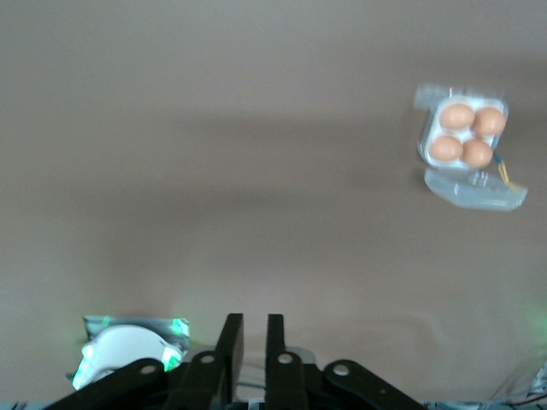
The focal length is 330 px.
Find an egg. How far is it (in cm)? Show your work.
Position in the image: (447, 149)
Endpoints: (429, 148), (462, 148)
Size in the image = 462 − 429 = 33 px
Physical size ≈ 4.4 cm
Depth = focal length × physical size / size in the image = 330 × 4.4 / 33 = 44.0 cm
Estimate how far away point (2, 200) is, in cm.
51.2
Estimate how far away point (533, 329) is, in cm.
71.6
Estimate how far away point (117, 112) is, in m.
0.462
